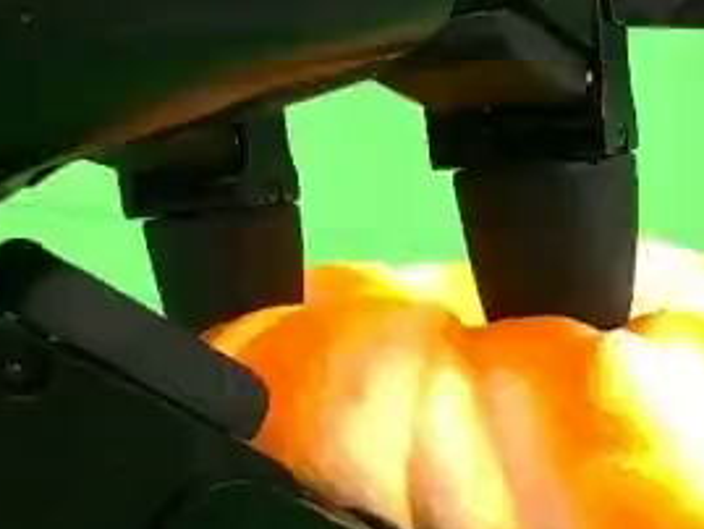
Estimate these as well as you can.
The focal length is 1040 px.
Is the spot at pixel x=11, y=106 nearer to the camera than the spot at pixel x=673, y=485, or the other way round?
spot at pixel x=11, y=106
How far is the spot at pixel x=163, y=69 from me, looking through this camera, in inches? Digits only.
2.8
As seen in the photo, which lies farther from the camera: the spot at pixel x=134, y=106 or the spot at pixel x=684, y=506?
spot at pixel x=684, y=506
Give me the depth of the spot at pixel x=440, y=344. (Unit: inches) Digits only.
5.1
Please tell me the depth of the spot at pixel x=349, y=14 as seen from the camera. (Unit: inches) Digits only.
3.2
